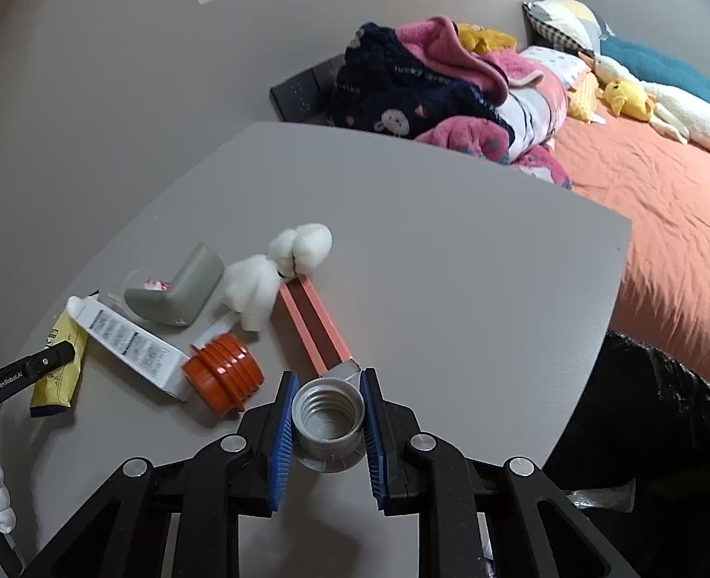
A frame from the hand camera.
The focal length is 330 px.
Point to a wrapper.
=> (59, 390)
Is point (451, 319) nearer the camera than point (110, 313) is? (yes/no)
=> Yes
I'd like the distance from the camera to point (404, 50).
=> 373 mm
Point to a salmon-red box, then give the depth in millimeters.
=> (315, 327), 167 mm
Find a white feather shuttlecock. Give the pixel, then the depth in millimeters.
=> No white feather shuttlecock visible
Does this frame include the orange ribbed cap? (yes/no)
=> Yes
